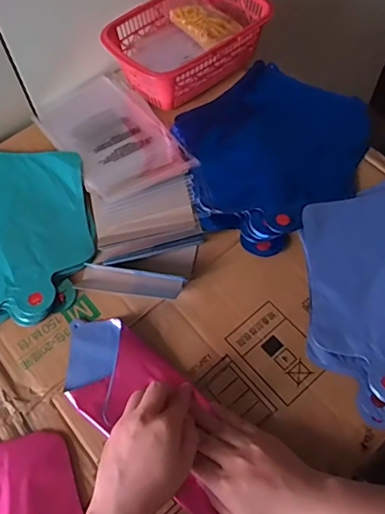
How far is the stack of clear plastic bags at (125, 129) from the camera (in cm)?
63.4
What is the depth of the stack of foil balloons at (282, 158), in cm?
59.4
